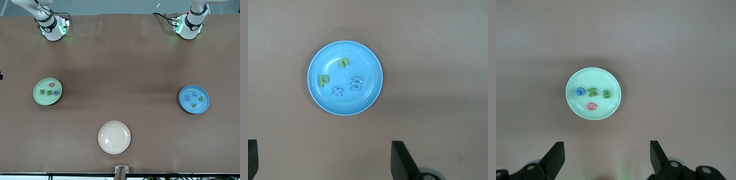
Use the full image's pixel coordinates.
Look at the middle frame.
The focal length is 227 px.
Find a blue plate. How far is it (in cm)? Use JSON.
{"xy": [369, 62], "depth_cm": 61.3}
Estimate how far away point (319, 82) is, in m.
0.613
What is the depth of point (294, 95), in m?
0.623
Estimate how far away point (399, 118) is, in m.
0.639
